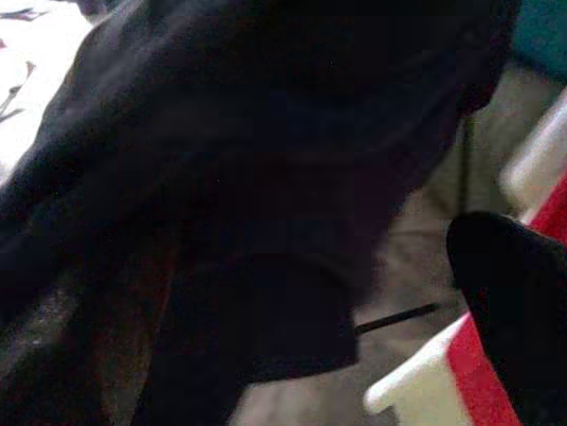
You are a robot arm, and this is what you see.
measured depth of the black garment seen at <264, 139> (centimeters): 7.5
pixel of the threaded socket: not in the image
